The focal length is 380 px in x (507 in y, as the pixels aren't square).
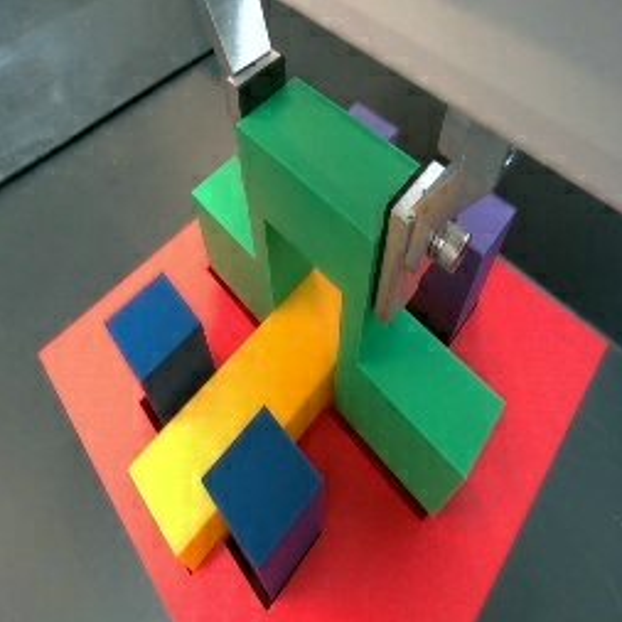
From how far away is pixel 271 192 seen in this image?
0.144m

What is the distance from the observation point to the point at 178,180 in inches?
14.09

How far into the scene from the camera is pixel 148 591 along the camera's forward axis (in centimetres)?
21.1

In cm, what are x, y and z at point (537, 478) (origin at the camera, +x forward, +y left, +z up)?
(18.4, -10.8, -6.0)

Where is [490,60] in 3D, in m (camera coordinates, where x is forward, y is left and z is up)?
(0.065, -0.030, 0.032)

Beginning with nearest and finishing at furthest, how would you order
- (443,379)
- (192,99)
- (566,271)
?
1. (443,379)
2. (566,271)
3. (192,99)

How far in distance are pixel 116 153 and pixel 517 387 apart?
0.379 meters

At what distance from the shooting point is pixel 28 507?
0.754ft

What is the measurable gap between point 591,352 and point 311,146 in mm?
185

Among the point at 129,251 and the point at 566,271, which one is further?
the point at 129,251

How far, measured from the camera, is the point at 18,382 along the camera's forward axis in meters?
0.267

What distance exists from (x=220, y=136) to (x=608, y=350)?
359 millimetres

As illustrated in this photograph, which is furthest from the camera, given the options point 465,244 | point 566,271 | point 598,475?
point 566,271

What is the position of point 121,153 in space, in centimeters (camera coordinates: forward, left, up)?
(37.6, 18.9, 11.8)

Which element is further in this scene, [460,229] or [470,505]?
[470,505]

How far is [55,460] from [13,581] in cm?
5.2

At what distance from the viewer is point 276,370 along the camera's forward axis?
17.9 cm

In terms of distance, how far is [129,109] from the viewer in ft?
1.343

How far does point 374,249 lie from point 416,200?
1.6cm

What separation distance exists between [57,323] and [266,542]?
0.824 ft

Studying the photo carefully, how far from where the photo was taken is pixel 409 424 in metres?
0.151

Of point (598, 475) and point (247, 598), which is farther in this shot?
point (598, 475)

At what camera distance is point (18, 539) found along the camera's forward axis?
22.2cm
